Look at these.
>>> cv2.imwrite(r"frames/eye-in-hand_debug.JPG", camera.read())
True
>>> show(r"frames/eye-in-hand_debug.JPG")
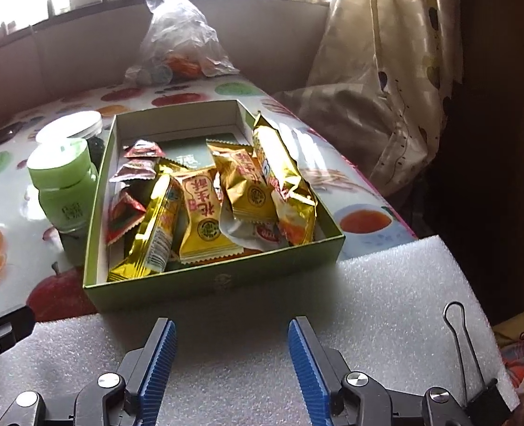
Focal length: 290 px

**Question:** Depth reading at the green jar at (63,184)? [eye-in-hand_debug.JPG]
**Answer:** Roughly 17.0 centimeters

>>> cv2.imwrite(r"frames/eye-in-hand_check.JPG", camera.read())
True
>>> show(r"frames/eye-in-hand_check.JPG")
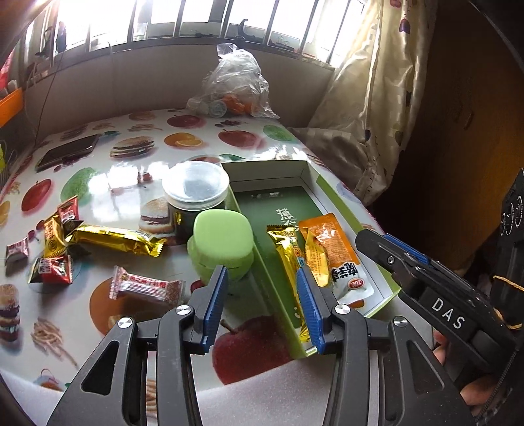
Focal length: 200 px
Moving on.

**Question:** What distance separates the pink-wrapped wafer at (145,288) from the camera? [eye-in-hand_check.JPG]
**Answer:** Roughly 15.0 centimeters

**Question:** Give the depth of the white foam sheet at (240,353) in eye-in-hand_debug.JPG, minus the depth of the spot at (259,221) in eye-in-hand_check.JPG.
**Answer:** -11.6 centimeters

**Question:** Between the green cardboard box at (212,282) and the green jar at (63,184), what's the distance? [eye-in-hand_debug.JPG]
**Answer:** Roughly 13.1 centimeters

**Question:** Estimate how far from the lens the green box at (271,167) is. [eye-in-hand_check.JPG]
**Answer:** Roughly 29.7 centimeters

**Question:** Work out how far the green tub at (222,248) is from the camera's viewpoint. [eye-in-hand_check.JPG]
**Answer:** Roughly 14.6 centimeters

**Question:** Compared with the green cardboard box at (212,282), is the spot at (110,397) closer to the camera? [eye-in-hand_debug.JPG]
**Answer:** Yes

